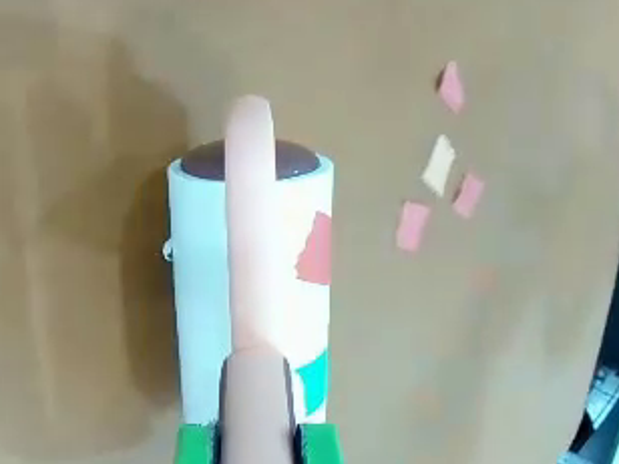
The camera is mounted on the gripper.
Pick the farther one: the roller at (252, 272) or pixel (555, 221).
Farther: pixel (555, 221)

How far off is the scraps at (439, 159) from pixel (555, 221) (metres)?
Just about 0.220 m.

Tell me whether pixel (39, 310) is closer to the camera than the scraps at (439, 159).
yes

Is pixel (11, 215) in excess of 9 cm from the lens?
yes

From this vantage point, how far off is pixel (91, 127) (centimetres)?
19.7 cm or so.

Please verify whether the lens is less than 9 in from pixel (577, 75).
no

